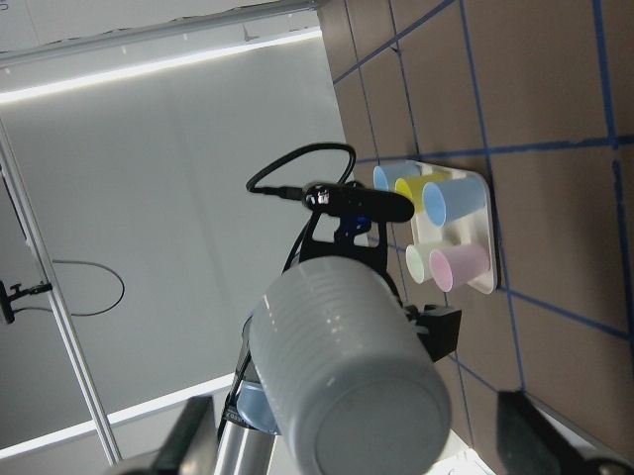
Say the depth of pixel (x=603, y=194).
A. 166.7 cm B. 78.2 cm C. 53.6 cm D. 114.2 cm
C.
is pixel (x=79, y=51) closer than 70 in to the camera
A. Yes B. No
A.
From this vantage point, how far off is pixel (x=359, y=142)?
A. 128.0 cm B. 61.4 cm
A.
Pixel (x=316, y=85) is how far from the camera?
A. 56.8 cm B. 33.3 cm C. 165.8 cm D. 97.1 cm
C.
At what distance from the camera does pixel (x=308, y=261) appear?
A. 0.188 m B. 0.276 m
B.
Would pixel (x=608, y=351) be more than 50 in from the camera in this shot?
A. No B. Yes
A.
